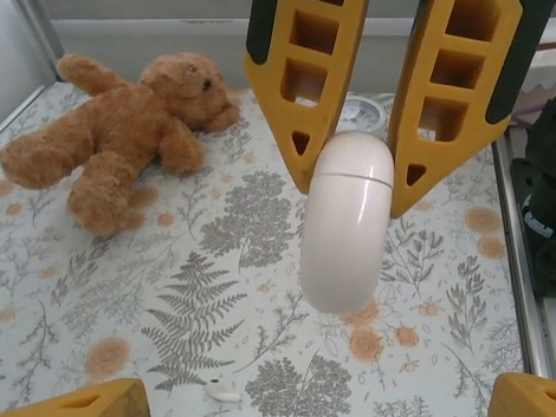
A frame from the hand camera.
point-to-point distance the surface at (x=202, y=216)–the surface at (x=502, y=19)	475 mm
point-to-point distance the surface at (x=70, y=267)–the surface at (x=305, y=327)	272 mm
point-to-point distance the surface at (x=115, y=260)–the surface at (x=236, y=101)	326 mm
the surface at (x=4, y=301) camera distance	498 mm
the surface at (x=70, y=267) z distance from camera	521 mm
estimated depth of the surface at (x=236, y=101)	729 mm
